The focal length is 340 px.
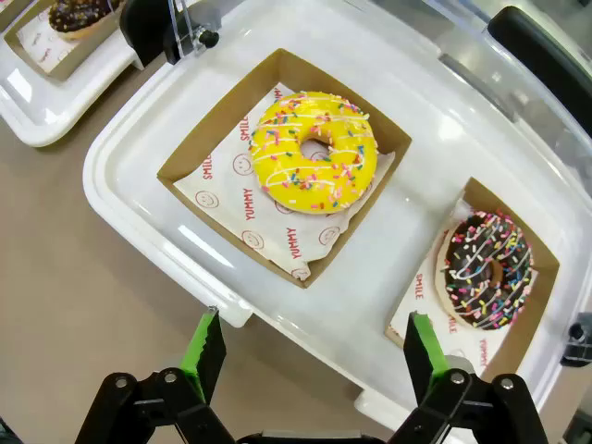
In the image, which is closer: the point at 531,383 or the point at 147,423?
the point at 147,423

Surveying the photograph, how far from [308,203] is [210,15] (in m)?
0.17

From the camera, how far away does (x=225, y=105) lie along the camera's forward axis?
0.23 metres

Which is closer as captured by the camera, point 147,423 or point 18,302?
point 147,423

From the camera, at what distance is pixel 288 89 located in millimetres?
270

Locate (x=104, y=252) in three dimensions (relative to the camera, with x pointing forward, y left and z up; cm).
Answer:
(23.7, 15.7, -1.8)

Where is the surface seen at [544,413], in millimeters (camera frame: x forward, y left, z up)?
(253, -263, -199)

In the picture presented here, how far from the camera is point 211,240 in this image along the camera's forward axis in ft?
0.79

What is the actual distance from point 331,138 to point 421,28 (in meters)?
0.17

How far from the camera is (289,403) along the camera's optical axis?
0.773 feet

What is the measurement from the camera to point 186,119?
0.836 feet

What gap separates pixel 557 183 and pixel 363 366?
278mm

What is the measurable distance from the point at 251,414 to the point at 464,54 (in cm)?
38.3

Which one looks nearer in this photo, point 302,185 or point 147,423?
point 147,423

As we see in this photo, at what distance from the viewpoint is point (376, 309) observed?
9.78 inches

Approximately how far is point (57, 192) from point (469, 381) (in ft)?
1.03

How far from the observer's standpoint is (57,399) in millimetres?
209

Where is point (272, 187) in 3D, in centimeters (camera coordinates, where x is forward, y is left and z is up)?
(22.6, 1.9, 2.8)

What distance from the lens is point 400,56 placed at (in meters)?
0.29

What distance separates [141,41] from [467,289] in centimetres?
33.3

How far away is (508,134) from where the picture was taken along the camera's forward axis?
11.04 inches
